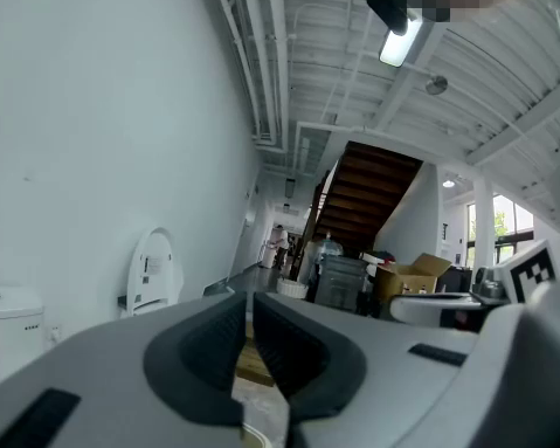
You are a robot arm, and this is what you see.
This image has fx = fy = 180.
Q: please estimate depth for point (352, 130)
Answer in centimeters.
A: Somewhere near 196.9 cm.
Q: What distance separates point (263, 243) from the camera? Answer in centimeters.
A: Around 444.7 cm.
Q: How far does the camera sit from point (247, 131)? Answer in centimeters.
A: It's 212.2 cm away.
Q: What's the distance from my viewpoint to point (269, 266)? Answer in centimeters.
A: 443.8 cm, roughly.
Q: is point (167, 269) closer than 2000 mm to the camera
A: Yep.
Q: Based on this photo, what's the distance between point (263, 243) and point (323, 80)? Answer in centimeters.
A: Estimated: 364.2 cm.
